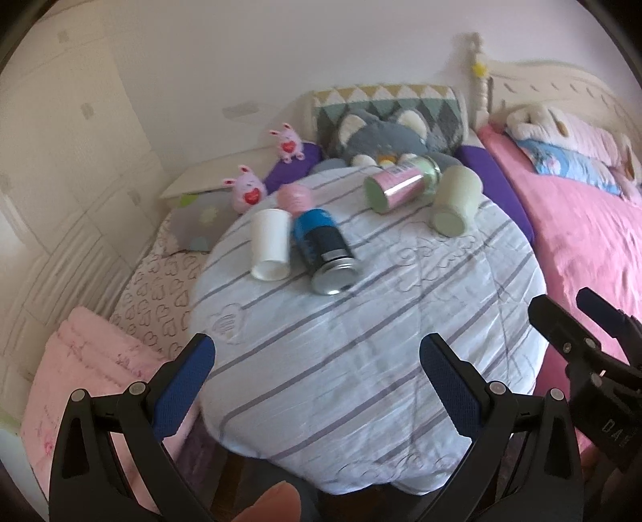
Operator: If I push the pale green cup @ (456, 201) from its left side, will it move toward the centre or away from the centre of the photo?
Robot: away from the centre
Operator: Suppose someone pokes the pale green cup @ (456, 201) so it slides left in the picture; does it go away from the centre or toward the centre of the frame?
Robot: toward the centre
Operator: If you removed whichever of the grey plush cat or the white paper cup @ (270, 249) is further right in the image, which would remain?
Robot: the white paper cup
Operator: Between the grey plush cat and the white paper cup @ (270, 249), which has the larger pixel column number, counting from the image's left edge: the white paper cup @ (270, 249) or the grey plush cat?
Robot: the grey plush cat
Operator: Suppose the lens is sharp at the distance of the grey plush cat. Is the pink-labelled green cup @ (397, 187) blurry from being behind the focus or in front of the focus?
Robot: in front of the focus
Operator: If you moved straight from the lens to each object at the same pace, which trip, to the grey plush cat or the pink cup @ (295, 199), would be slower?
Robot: the grey plush cat
